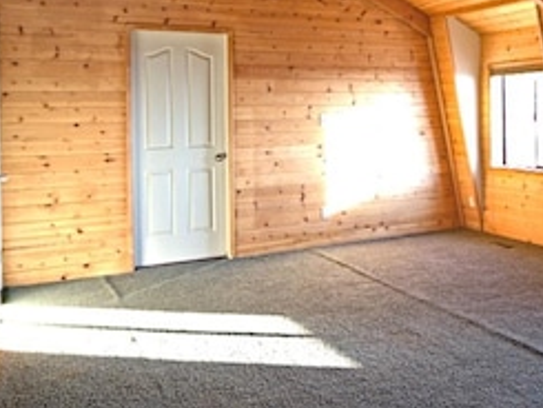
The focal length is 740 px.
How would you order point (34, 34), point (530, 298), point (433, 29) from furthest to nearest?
point (433, 29), point (34, 34), point (530, 298)

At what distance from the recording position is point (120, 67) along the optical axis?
6220mm

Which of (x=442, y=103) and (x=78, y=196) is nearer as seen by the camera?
(x=78, y=196)

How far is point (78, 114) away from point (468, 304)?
11.1 ft

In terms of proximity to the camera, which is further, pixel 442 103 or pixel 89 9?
pixel 442 103

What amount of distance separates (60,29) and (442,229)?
4.05 meters

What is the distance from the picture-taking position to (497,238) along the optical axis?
275 inches

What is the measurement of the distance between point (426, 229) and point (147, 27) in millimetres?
3352

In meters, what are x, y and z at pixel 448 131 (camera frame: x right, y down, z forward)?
(1.83, -0.74, 7.42)

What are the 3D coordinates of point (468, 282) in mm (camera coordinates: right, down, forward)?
(1484, 593, 5474)

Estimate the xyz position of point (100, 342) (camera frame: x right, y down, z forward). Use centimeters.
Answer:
(-95, 78, 470)

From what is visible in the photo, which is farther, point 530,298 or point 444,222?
point 444,222

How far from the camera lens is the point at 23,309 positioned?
5.52m

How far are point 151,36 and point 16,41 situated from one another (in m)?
1.01

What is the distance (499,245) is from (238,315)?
2857mm

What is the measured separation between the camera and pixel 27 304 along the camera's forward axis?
18.5ft

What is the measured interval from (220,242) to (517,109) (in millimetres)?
3078

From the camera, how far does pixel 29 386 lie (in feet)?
13.3

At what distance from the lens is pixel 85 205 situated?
246 inches

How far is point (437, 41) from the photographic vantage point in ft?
23.4

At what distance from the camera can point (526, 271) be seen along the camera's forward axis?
224 inches

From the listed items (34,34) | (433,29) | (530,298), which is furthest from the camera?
(433,29)

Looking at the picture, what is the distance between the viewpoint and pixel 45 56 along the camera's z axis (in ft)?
19.8
